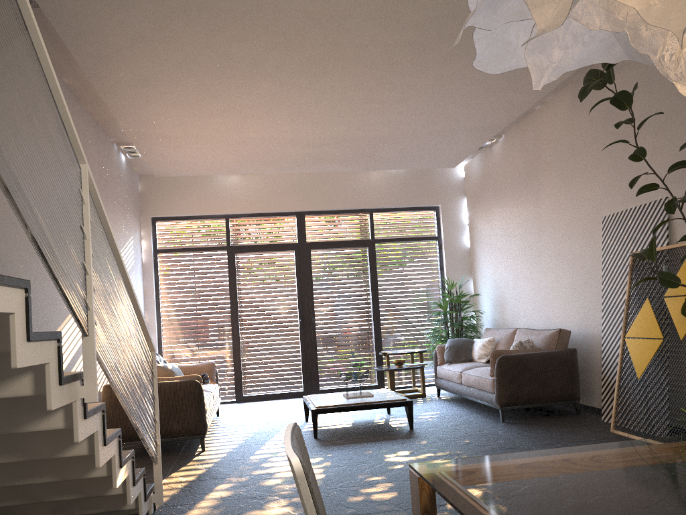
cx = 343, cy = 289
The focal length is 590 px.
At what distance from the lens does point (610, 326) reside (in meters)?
5.76

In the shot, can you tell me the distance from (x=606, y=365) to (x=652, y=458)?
4.47 metres

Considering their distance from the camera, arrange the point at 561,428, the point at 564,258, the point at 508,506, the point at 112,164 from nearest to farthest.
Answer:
the point at 508,506
the point at 561,428
the point at 564,258
the point at 112,164

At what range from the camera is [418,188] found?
31.5ft

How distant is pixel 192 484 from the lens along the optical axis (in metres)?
4.48

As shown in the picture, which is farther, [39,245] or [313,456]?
[313,456]

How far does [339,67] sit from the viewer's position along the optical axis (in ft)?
17.5

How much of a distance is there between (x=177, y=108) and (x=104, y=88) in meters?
0.79

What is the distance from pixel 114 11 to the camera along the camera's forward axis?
4.15m

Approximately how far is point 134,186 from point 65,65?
3.47 meters

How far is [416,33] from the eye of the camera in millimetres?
4776

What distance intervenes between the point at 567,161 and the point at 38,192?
5902 mm

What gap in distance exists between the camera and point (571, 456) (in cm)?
175

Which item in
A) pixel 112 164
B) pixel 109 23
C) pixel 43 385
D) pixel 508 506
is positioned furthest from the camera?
pixel 112 164

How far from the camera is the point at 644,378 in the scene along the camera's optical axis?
197 inches

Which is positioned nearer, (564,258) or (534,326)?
(564,258)

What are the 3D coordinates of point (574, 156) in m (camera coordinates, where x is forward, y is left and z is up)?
(6.43, -2.51, 1.45)

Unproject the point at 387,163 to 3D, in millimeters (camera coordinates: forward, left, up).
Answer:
(8802, -661, 1871)

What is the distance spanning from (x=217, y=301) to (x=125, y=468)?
613 cm

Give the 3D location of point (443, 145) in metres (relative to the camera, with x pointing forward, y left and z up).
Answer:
(8.02, -1.36, 1.96)

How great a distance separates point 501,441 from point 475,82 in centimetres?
346

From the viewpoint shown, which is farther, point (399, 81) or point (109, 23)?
point (399, 81)

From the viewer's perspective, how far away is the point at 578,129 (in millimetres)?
6317
